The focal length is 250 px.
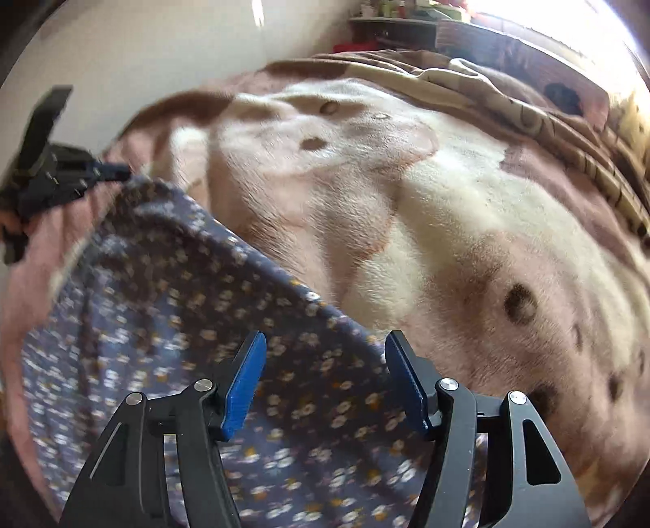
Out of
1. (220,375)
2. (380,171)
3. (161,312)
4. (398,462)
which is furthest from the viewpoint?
(380,171)

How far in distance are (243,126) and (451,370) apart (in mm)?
409

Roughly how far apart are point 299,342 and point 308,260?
0.070m

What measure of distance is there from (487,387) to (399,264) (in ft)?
0.383

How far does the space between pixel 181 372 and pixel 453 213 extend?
0.264m

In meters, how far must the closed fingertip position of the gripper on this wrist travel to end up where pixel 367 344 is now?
0.028

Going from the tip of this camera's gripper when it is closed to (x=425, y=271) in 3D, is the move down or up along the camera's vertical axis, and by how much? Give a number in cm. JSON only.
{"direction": "up", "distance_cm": 3.7}

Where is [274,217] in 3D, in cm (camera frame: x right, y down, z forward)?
(-4.5, -4.9, 22.1)

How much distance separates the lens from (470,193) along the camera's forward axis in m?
0.220

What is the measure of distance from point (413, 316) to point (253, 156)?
0.255m

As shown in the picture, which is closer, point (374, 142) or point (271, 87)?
point (374, 142)

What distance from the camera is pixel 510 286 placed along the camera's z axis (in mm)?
157

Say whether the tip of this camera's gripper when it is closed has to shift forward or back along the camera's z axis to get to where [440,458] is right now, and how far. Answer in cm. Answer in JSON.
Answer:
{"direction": "back", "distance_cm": 8.4}

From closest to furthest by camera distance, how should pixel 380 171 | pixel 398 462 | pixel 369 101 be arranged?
1. pixel 398 462
2. pixel 380 171
3. pixel 369 101

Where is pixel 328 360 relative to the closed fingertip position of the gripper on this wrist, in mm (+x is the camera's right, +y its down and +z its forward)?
(2, 19, 19)

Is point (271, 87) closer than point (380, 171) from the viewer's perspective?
No

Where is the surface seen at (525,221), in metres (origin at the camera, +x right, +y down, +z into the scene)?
(0.217, -0.054, 0.197)

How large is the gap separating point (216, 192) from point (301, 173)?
0.098 metres

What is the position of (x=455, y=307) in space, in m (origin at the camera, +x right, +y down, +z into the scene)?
(0.097, 0.027, 0.164)

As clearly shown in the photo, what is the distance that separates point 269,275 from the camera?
0.544 feet

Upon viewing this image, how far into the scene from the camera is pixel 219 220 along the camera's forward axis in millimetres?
234

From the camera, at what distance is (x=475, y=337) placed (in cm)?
14.9

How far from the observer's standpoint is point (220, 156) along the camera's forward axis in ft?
0.932

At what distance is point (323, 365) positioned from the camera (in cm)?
14.8

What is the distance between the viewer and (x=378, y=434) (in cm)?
12.1

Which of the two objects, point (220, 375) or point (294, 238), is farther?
point (294, 238)

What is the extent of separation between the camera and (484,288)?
0.163 meters
